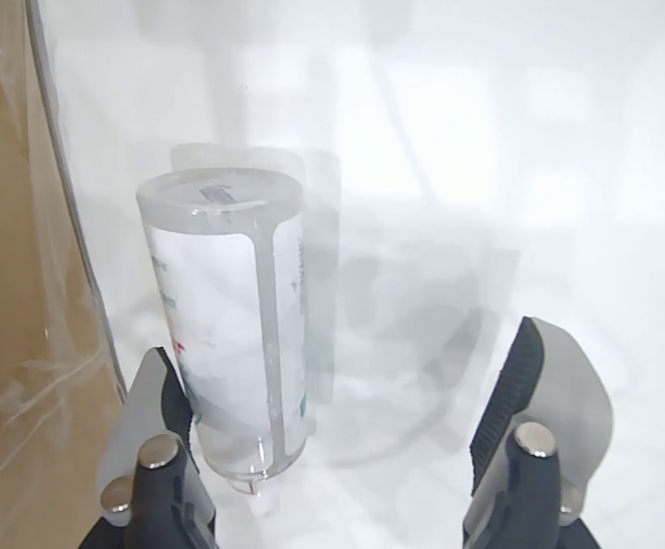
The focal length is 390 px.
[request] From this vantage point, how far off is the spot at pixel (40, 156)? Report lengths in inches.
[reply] 4.9 inches
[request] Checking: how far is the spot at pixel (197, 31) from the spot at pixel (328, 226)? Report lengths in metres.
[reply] 0.061 metres
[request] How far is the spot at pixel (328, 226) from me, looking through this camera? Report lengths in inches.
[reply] 5.0 inches
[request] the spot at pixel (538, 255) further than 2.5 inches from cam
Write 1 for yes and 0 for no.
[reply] 1
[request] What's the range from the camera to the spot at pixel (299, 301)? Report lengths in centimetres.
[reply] 10.6 centimetres
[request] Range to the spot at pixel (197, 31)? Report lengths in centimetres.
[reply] 10.6 centimetres
